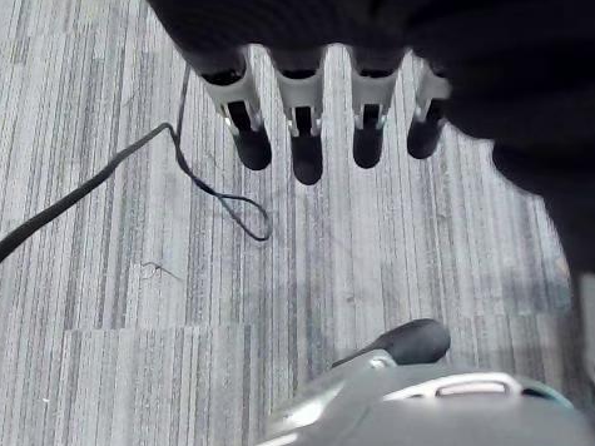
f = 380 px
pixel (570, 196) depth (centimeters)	7.9
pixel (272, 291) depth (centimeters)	61.0
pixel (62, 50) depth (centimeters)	78.0
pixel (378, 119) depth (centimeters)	16.5
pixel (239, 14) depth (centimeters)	7.4
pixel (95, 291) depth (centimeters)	65.3
